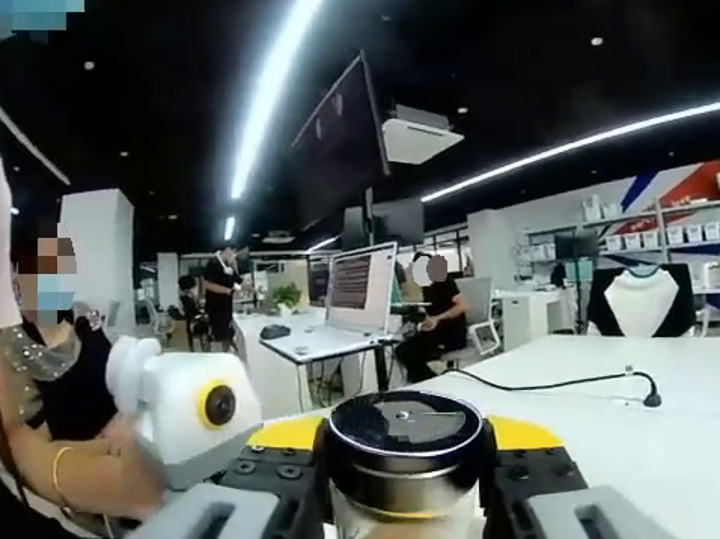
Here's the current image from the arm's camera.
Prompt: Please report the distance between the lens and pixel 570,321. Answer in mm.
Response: 3443mm

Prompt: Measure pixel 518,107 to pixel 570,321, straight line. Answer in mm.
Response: 2756mm

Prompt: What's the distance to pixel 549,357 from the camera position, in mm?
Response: 791mm

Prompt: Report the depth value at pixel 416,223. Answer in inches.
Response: 84.6in

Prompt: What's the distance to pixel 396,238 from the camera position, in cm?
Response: 217.0cm

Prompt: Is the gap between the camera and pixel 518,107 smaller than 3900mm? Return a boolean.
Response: true

